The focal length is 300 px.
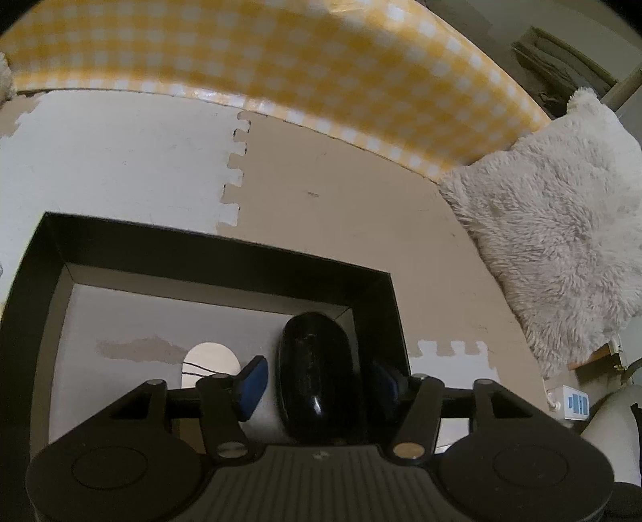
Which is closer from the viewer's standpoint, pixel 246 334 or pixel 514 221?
pixel 246 334

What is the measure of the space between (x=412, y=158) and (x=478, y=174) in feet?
0.346

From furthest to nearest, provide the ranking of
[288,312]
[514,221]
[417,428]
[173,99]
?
[514,221] → [173,99] → [288,312] → [417,428]

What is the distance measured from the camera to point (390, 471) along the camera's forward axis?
0.053 meters

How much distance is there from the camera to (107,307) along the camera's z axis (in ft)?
0.494

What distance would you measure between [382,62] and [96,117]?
31.7cm

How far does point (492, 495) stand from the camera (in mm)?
40

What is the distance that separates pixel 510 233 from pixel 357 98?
26.7cm

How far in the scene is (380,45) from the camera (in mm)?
229

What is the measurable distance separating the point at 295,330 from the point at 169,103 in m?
0.305

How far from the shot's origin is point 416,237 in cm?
33.4

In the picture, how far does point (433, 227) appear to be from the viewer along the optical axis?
0.365 m

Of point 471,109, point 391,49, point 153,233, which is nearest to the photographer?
point 153,233

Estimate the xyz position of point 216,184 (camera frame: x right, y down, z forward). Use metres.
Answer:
(-0.090, -0.094, 0.238)

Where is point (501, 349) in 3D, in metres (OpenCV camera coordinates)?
(0.224, 0.069, 0.316)

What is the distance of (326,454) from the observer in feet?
0.196

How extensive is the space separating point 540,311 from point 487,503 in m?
0.399

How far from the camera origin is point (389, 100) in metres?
0.311

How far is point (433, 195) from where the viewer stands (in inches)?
16.25

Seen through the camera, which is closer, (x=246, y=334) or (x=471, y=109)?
(x=246, y=334)

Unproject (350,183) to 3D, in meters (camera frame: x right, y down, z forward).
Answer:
(0.034, -0.124, 0.324)

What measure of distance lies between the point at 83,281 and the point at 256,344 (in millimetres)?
121

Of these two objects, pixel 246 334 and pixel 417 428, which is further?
pixel 246 334
